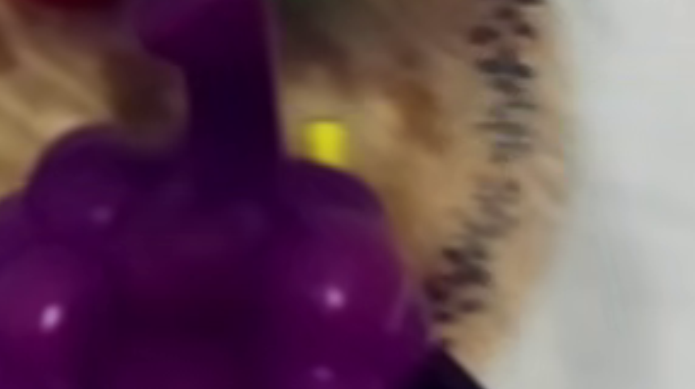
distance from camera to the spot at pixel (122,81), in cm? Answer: 31.6
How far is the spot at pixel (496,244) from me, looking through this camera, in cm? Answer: 30.8
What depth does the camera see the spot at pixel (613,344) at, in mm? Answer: 318
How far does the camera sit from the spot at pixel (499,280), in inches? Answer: 12.1
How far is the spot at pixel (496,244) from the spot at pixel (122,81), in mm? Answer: 138
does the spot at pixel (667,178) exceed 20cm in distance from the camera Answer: yes
